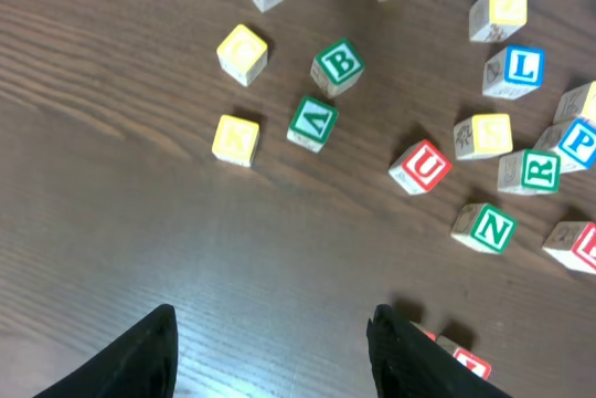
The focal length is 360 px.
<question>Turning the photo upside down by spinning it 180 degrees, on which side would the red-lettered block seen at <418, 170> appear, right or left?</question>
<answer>left</answer>
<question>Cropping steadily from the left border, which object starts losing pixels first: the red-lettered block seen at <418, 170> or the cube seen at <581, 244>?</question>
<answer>the red-lettered block</answer>
